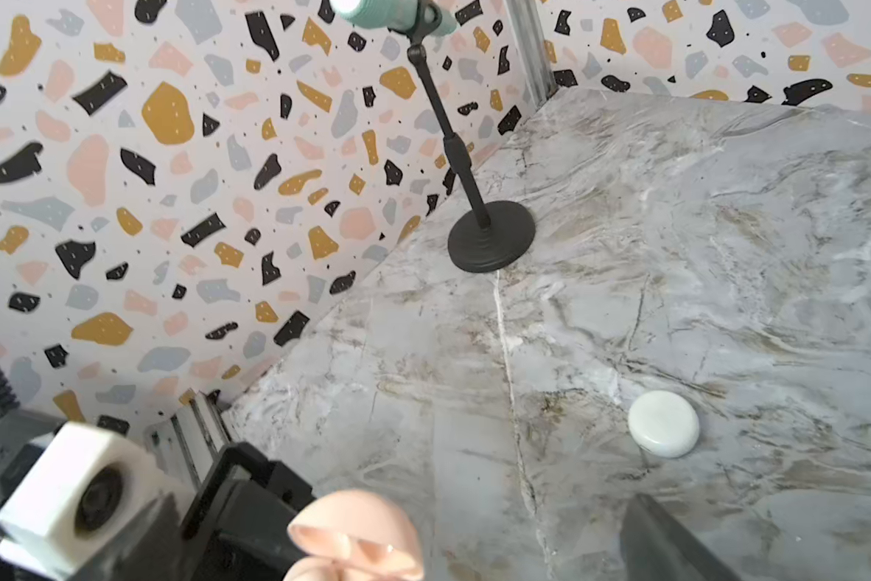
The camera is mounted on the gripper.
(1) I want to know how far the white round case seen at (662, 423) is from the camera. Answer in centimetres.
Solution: 38.2
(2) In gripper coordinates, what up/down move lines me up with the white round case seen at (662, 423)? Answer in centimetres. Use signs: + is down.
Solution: 20.4
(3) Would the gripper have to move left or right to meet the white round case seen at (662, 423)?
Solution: right
